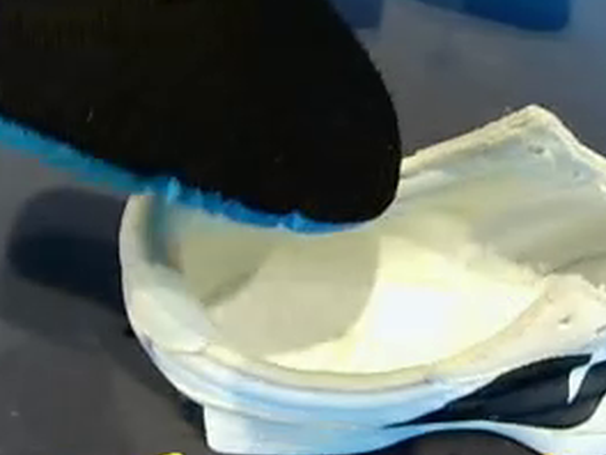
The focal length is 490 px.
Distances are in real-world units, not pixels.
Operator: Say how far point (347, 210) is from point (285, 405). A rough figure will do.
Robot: approx 7 cm
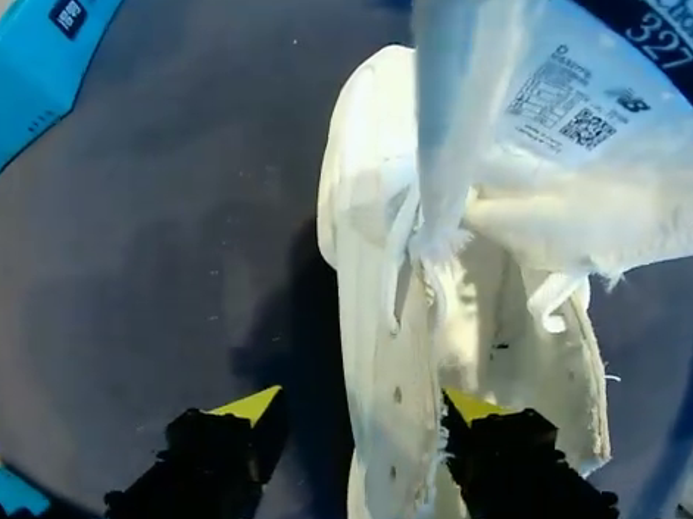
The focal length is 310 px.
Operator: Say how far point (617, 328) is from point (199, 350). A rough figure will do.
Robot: approx 28 cm
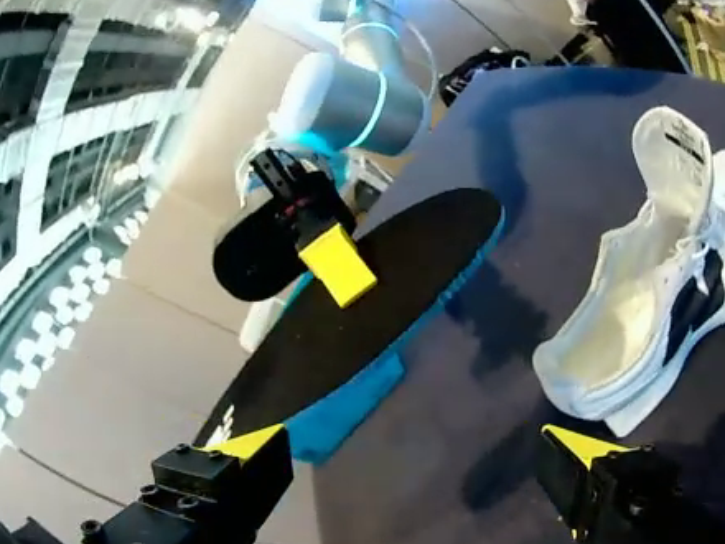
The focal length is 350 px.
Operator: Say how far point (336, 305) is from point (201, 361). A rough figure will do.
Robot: approx 230 cm
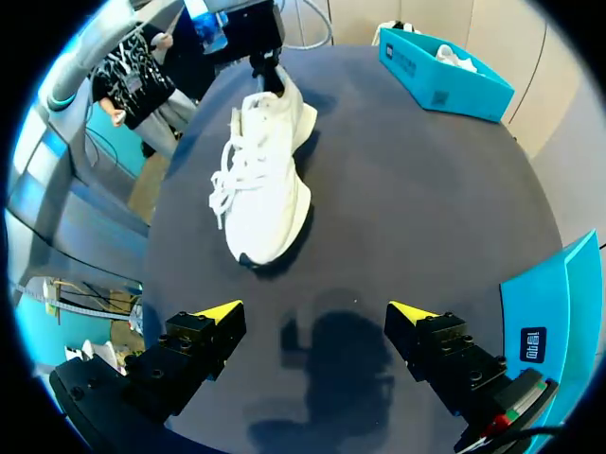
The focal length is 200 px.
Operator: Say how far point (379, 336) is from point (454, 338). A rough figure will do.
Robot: approx 18 cm
